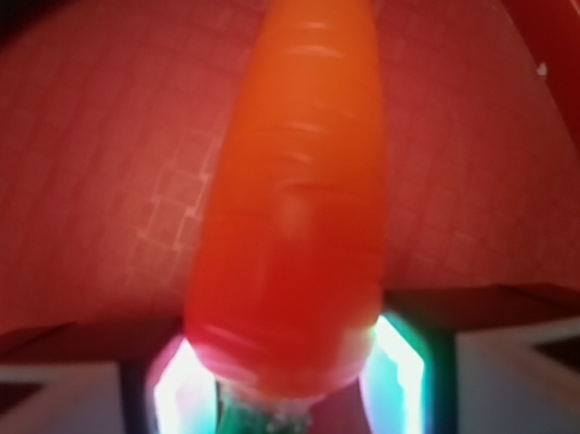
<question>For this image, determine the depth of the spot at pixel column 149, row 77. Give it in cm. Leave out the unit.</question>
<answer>8</answer>
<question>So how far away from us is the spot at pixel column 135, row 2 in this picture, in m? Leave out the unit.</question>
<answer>0.08</answer>
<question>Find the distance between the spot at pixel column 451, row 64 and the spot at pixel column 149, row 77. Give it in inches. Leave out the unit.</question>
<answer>3</answer>
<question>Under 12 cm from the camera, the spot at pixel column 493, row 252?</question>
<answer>Yes</answer>
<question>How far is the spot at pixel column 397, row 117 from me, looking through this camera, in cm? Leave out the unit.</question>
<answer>9</answer>
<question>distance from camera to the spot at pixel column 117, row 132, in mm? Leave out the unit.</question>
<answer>82</answer>
